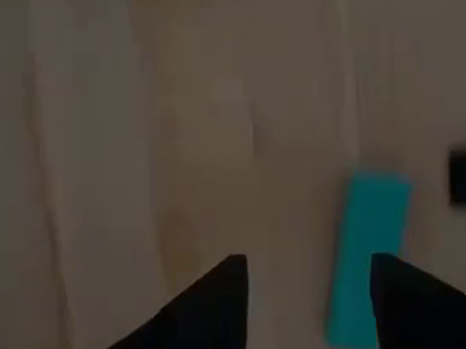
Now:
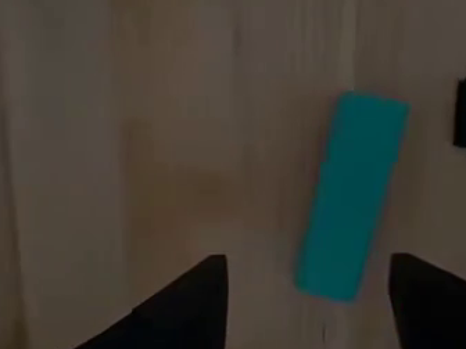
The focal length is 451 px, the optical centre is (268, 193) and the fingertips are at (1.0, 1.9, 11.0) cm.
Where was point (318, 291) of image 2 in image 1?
[346, 344]
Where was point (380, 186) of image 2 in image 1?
[393, 250]
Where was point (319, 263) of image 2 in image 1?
[346, 320]
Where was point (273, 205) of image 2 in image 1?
[300, 272]
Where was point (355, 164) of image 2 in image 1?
[369, 234]
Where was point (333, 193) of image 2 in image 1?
[352, 260]
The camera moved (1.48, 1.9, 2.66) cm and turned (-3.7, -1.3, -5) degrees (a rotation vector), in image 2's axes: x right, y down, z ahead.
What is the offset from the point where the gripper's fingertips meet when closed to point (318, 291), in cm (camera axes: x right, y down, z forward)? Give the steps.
Same point in image 1: (346, 344)
Lens distortion: small
Without the rotation = (346, 344) rotated by (3.7, 1.3, 5) degrees = (343, 319)
Shift in y = 319 - 291 = 28 px
Pixels from centre = 319 - 193 = 126 px
Depth = (focal length * move down - pixels from centre * move ahead) / shift = (451 * 1.9 - 126 * 2.66) / 28 = (856.9 - 335.16) / 28 = 521.74 / 28 = 18.6 cm
Right of the camera = (x - centre x) * depth / focal length = (318 - 268) * 18.6 / 451 = 2.1 cm
Down from the camera = (y - centre y) * depth / focal length = (291 - 193) * 18.6 / 451 = 4.0 cm
Offset = (right, down, depth) - fingertips = (2.1, 4.0, 18.6) - (1.0, 1.9, 11.0) = (1.1, 2.1, 7.6) cm
Between the fingers? no
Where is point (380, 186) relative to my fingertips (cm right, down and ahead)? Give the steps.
Same point in image 1: (393, 250)
Lens distortion: small
Without the rotation = (393, 250) rotated by (3.7, 1.3, 5) degrees = (399, 232)
Shift in y = 232 - 186 = 46 px
Pixels from centre = 232 - 193 = 39 px
Depth = (focal length * move down - pixels from centre * move ahead) / shift = (451 * 1.9 - 39 * 2.66) / 46 = (856.9 - 103.74) / 46 = 753.16 / 46 = 16.4 cm
Right of the camera = (x - centre x) * depth / focal length = (380 - 268) * 16.4 / 451 = 4.1 cm
Down from the camera = (y - centre y) * depth / focal length = (186 - 193) * 16.4 / 451 = -0.3 cm
Offset = (right, down, depth) - fingertips = (4.1, -0.3, 16.4) - (1.0, 1.9, 11.0) = (3.1, -2.2, 5.4) cm
Between the fingers? no
